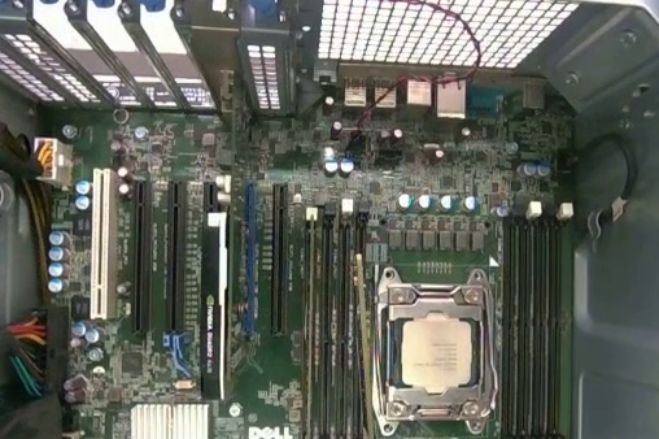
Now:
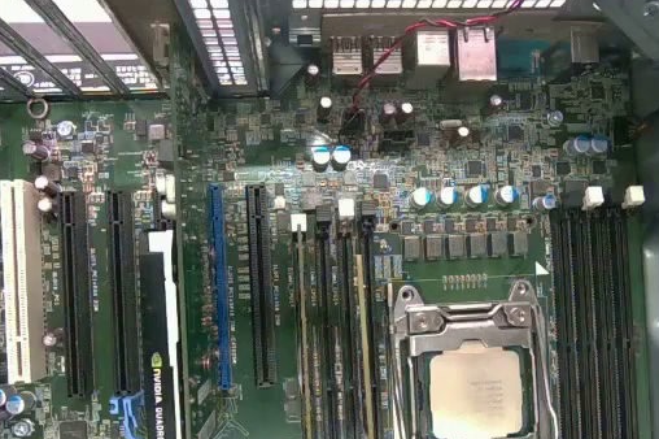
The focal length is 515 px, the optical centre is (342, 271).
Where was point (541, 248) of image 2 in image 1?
[494, 246]
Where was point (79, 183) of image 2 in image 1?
[148, 174]
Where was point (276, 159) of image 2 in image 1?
[297, 165]
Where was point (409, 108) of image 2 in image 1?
[399, 133]
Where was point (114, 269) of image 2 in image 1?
[172, 240]
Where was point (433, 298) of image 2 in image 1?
[409, 278]
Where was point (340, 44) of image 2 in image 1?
[351, 83]
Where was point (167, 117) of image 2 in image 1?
[218, 129]
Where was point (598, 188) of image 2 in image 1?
[538, 203]
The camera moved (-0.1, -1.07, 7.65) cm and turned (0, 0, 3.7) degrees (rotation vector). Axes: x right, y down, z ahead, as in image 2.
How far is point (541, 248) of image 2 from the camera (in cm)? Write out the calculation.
Match in image 1: (494, 246)
Lens distortion: small
Without the rotation = (494, 246) rotated by (0, 0, -3.7) degrees = (492, 236)
Parallax in x = 492 - 541 = -49 px
Pixels from centre = 492 - 342 = 150 px
Depth = (focal length × move right - pixels from centre × move ahead) / parallax = (515 × (-0.1) - 150 × 7.65) / (-49) = (-51.5 - 1147.5) / (-49) = -1199 / (-49) = 24.5 cm
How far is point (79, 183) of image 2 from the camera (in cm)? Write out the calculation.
Match in image 1: (148, 174)
Lens distortion: small
Without the rotation = (148, 174) rotated by (0, 0, -3.7) degrees = (142, 187)
Parallax in x = 142 - 79 = 63 px
Pixels from centre = 142 - 342 = -200 px
Depth = (focal length × move right - pixels from centre × move ahead) / parallax = (515 × (-0.1) - (-200) × 7.65) / 63 = (-51.5 - (-1530)) / 63 = 1478.5 / 63 = 23.5 cm
